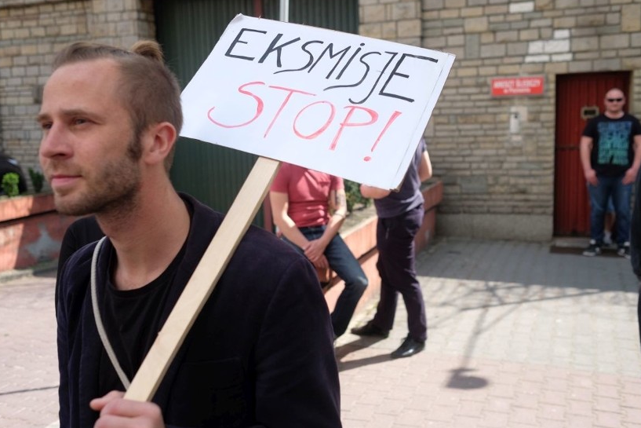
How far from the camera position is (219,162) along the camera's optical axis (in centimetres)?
1205

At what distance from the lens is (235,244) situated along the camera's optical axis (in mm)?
1471

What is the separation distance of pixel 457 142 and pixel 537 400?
20.3 feet

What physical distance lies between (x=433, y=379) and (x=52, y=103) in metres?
4.08

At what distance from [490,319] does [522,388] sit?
1.68 metres

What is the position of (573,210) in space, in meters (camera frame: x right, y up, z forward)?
(3.83, 0.05, 10.37)

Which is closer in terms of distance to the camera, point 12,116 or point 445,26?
point 445,26

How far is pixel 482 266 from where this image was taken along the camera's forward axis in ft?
28.6

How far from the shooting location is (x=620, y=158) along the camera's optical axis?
350 inches

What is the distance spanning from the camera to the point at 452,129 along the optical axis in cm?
1034

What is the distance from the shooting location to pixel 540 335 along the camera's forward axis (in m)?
5.97

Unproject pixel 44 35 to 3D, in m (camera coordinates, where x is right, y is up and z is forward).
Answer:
(-5.15, 3.32, 12.71)

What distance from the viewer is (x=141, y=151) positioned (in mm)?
1539

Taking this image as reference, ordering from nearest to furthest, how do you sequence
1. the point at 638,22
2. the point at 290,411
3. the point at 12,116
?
the point at 290,411 < the point at 638,22 < the point at 12,116

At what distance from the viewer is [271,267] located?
1495mm

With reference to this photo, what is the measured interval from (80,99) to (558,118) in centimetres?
973

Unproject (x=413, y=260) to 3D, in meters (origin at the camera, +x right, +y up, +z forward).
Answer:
(0.72, -0.36, 5.32)

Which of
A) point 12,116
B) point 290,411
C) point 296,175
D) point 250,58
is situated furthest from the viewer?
point 12,116

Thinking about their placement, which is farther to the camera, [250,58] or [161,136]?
[250,58]

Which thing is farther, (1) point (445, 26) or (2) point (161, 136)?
(1) point (445, 26)

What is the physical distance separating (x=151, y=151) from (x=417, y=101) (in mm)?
670

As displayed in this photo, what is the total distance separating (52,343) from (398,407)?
134 inches

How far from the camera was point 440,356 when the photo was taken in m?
5.51
